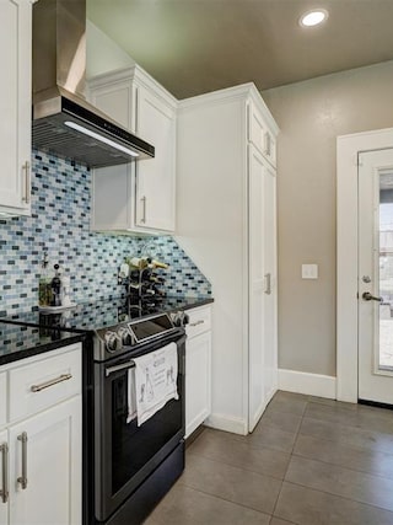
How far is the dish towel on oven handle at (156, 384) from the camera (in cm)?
173.2
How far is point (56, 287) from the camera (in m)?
2.088
